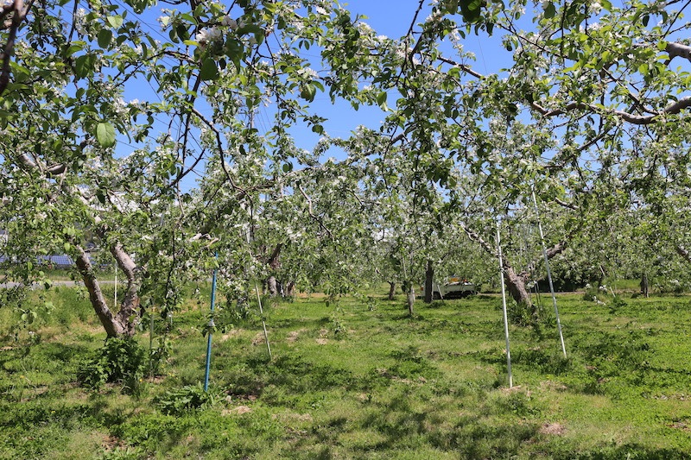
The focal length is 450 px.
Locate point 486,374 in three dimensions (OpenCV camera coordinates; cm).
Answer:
(269, 276, 865)

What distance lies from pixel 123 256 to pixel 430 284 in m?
19.8

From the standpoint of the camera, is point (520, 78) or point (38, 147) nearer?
point (520, 78)

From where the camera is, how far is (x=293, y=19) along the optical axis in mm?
3334

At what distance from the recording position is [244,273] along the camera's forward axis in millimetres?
6637

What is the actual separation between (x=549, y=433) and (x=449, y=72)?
4.97 meters

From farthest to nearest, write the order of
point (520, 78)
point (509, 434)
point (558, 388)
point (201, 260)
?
point (558, 388), point (509, 434), point (201, 260), point (520, 78)

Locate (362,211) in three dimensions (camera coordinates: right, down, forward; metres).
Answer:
(0.23, -0.24, 6.12)

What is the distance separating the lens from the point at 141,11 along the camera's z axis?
7.09ft

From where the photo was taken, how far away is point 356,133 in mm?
5336

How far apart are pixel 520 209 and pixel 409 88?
7190 mm

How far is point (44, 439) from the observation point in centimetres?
560

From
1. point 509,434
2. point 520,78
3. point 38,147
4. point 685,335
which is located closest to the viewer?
point 520,78

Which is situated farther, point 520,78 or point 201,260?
point 201,260

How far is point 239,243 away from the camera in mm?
6297

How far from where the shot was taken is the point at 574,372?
866 cm

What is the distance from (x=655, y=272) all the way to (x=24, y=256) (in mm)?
15330

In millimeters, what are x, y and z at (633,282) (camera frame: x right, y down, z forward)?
(21786, 3985, 34375)

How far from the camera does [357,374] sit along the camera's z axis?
899cm

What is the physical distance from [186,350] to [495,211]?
8740 mm

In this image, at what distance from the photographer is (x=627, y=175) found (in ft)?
20.4

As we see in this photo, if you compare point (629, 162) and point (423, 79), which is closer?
point (423, 79)

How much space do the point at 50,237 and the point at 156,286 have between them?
2106mm
